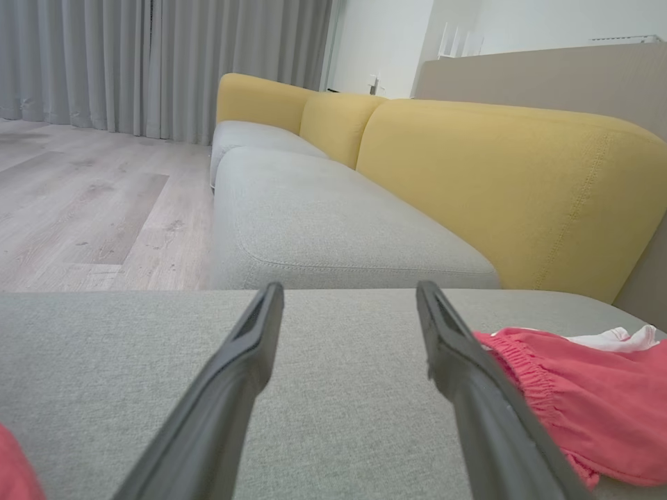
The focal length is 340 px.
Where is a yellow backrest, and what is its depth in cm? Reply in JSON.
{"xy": [546, 182], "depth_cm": 68.8}
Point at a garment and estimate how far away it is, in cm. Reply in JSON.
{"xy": [636, 421], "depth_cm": 20.1}
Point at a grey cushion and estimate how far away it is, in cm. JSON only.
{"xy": [315, 231], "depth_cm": 61.4}
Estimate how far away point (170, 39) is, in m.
2.747
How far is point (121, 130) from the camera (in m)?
2.902
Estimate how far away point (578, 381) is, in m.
0.223
